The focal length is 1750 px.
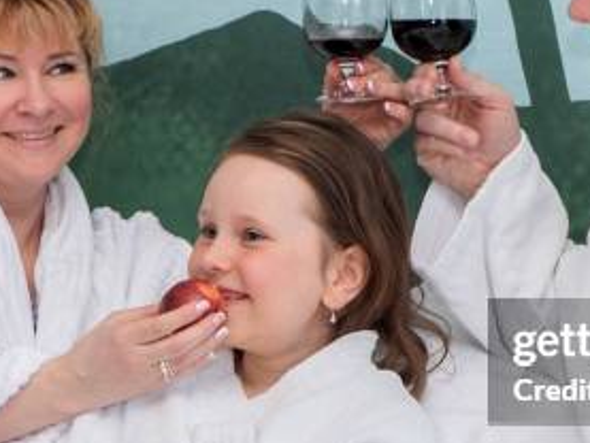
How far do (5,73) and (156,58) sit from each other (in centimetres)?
49

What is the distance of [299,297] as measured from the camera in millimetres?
2652

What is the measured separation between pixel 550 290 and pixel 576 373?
145 mm

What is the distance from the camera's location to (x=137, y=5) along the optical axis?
3.40 meters

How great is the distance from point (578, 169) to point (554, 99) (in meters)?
0.14

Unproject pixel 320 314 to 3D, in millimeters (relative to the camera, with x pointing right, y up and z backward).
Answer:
(40, -145, -2736)

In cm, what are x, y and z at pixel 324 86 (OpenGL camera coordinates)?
(5, 23, -301)

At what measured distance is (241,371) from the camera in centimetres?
278

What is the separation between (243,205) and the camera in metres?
2.64

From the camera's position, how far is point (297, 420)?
2.61 m

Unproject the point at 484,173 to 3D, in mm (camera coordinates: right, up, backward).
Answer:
(315, 80, -2907)

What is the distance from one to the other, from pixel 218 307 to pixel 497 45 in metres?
0.93

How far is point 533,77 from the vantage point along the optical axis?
3.23m

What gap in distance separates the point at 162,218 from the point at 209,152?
155mm

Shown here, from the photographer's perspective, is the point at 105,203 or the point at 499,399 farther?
the point at 105,203

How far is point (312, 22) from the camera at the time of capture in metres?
2.83

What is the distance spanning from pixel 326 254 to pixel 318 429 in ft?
0.90

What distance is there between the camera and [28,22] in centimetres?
294

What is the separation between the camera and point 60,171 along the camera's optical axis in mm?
3080

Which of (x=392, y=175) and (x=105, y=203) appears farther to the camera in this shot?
(x=105, y=203)
